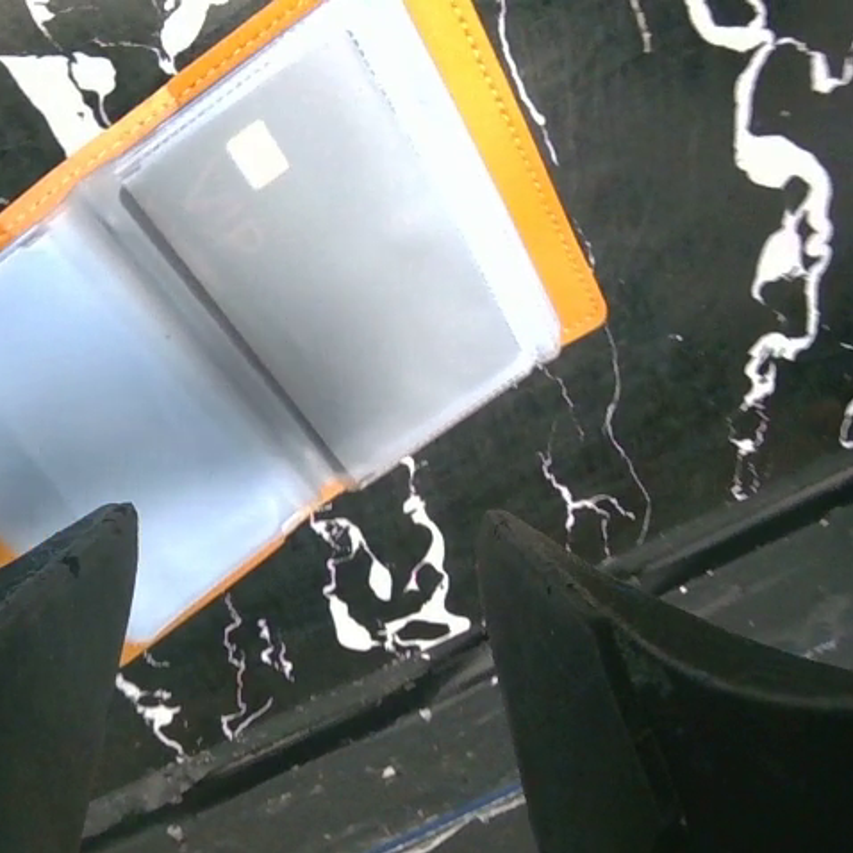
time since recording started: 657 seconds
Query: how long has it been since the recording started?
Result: 657 seconds
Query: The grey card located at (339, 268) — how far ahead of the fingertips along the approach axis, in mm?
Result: 50
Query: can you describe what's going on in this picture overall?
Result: an orange card holder with clear plastic sleeves lies open on a black surface with white marble-like veins. one sleeve holds a grey card with a small pale chip-like square. two dark gripper fingers poke in from the bottom of the frame.
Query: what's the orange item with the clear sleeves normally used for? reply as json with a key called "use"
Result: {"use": "holding and protecting cards"}
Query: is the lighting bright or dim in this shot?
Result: bright, a bit washed out
